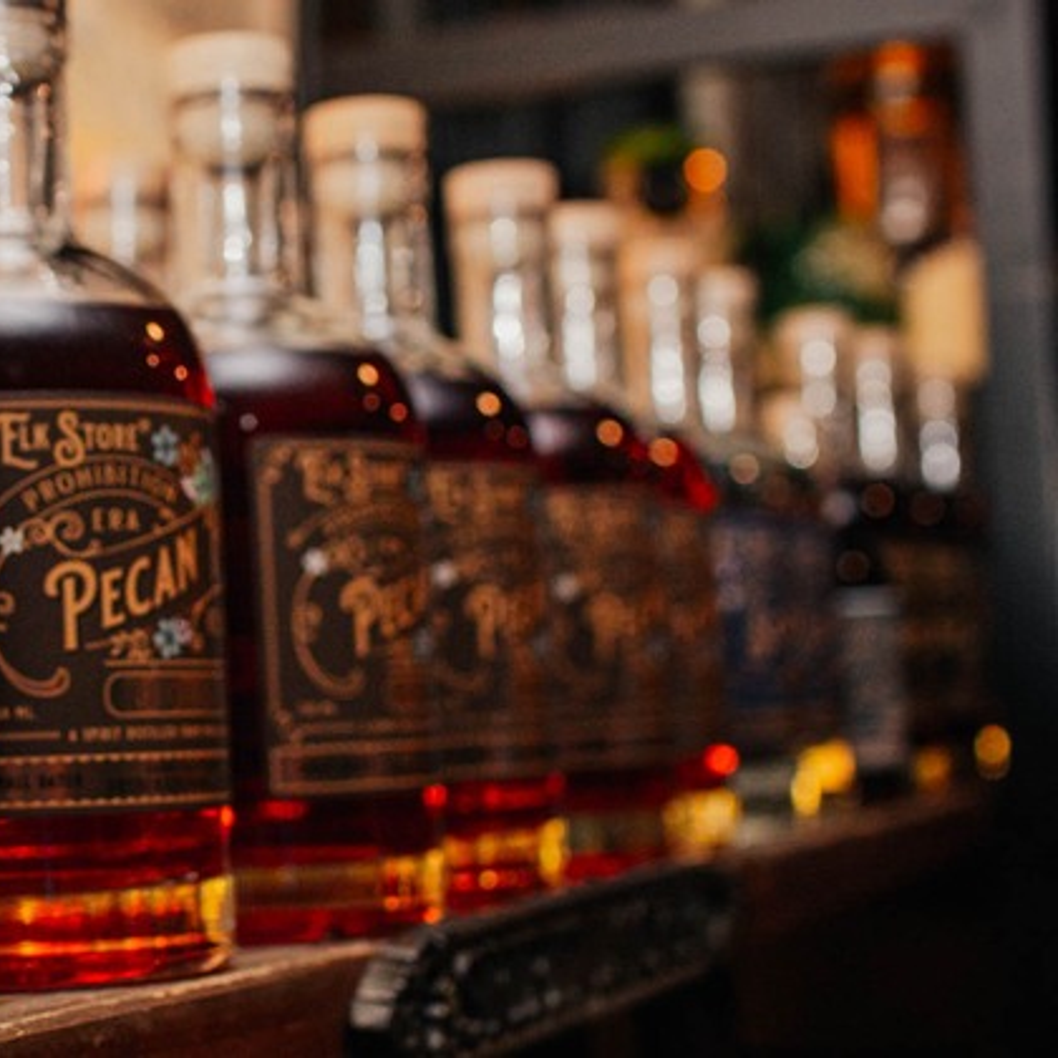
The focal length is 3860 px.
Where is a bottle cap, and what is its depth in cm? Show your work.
Position in the image: (364, 127)
Edge pixels: (303, 132), (426, 122)
Span in pixels = √((426 − 303)² + (132 − 122)²) = 123 px
Physical span ≈ 3.5 cm
Distance from the camera = focal length × physical span / span in pixels = 3860 × 3.5 / 123 = 109.8 cm
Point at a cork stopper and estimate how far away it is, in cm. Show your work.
Position in the image: (230, 96)
Edge pixels: (222, 164), (235, 34)
Span in pixels = √((235 − 222)² + (164 − 34)²) = 131 px
Physical span ≈ 3.3 cm
Distance from the camera = focal length × physical span / span in pixels = 3860 × 3.3 / 131 = 97.2 cm
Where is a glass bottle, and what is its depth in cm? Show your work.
Position in the image: (303, 532)
Edge pixels: (227, 34), (364, 933)
Span in pixels = √((364 − 227)² + (933 − 34)²) = 909 px
Physical span ≈ 22.0 cm
Distance from the camera = focal length × physical span / span in pixels = 3860 × 22.0 / 909 = 93.4 cm
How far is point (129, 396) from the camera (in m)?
0.841
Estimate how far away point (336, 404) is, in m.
0.938
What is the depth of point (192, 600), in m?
0.851
